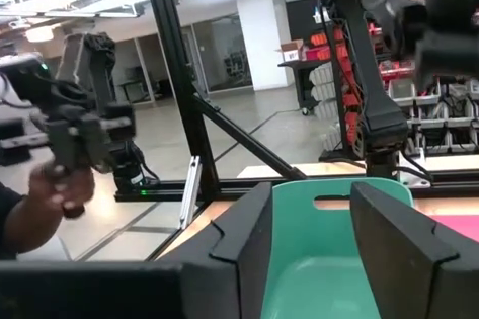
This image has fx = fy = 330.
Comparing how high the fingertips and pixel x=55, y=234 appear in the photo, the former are higher.
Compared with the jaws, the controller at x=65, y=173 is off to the left.
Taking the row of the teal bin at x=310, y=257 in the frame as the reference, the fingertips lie above it.
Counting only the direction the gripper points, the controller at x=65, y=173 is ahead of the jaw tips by 256 millimetres.
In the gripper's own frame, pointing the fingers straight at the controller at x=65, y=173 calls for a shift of 271 millimetres left and 122 millimetres down.
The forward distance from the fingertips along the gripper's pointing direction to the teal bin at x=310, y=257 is 278 millimetres.
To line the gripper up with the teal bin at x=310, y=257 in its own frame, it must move 266 millimetres down.
